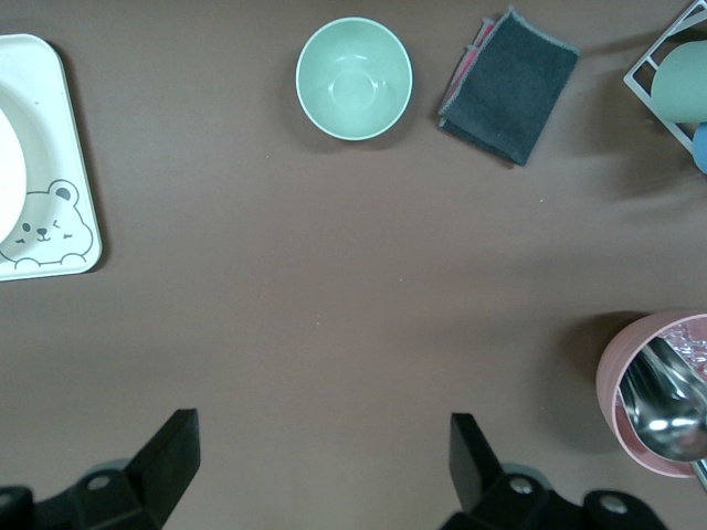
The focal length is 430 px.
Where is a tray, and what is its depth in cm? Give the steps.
Location: (55, 240)
Edges: (50, 48), (50, 275)
Size in pixels = 275 - 48 = 227 px
Actual size ≈ 26.0 cm
Distance from the camera = focal length × actual size / size in pixels = 430 × 26.0 / 227 = 49.3 cm
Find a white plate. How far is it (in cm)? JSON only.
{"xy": [13, 173], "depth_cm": 49.7}
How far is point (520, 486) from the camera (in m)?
0.103
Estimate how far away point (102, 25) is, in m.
0.473
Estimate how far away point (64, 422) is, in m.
0.559
